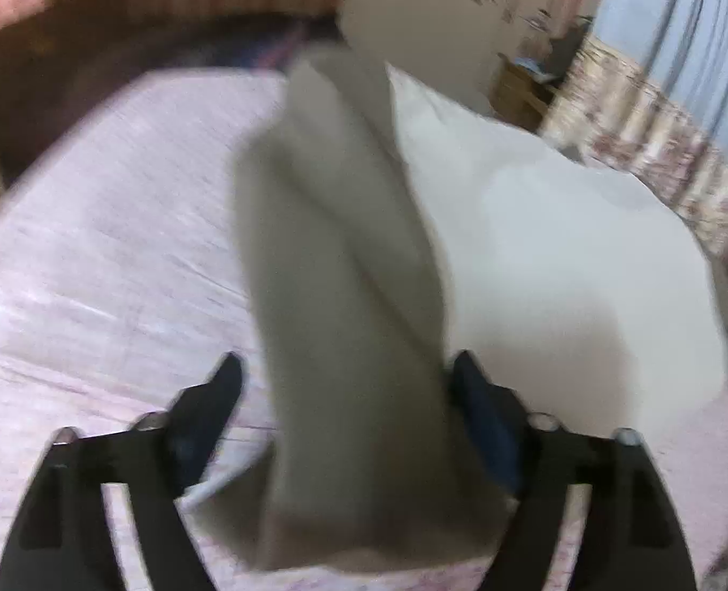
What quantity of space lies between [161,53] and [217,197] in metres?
1.42

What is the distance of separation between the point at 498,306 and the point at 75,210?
0.29 meters

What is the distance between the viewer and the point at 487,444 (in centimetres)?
8.2

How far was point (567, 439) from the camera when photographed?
69 millimetres

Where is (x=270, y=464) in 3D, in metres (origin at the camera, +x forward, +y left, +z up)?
(0.120, 0.037, -0.071)

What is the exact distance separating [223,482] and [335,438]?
0.181ft

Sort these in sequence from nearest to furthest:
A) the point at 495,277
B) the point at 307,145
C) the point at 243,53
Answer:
the point at 307,145 → the point at 495,277 → the point at 243,53

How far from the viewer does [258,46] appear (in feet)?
3.60

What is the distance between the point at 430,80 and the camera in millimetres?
2197

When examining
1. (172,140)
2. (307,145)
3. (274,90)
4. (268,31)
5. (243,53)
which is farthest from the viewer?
(268,31)

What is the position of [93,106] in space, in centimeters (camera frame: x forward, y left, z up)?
(89.0, 117.6, 80.6)

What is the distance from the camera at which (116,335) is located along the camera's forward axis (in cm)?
13.1

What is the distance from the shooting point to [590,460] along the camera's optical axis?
0.06 m

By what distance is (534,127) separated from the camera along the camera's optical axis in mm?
1579

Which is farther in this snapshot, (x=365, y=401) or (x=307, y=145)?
(x=307, y=145)

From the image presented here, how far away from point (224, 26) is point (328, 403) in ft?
7.41

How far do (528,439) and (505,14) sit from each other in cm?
288.2

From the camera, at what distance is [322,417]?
0.346 ft

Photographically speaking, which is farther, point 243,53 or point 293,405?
point 243,53

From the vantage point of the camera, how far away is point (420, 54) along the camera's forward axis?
79.27 inches

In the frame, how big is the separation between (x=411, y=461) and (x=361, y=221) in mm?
104

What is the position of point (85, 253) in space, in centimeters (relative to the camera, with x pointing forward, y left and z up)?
(15.1, 17.4, 2.3)
